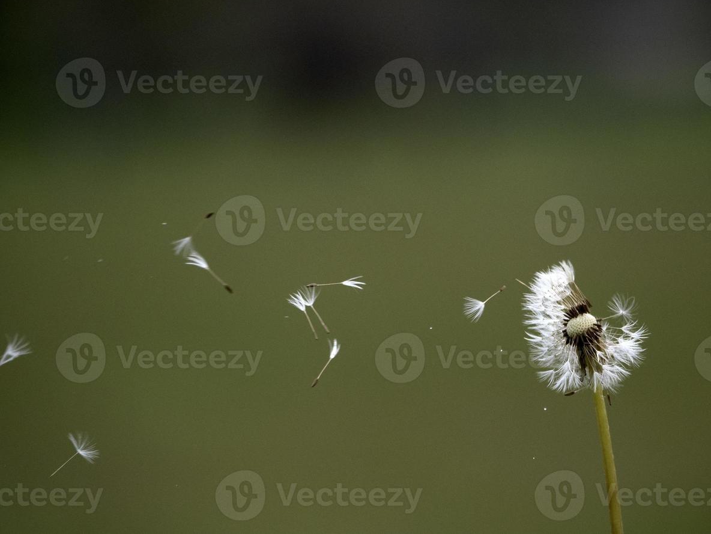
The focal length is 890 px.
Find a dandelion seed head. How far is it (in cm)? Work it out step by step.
Position in the image: (577, 334)
Endpoints: (527, 285), (623, 379)
Size in the image = √((623 − 527)² + (379 − 285)²) = 134 px
Physical size ≈ 3.7 cm
Distance from the camera = focal length × physical size ÷ size in the image = 890 × 3.7 ÷ 134 = 24.6 cm
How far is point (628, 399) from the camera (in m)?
0.327
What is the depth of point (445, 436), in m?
0.327
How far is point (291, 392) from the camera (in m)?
0.329
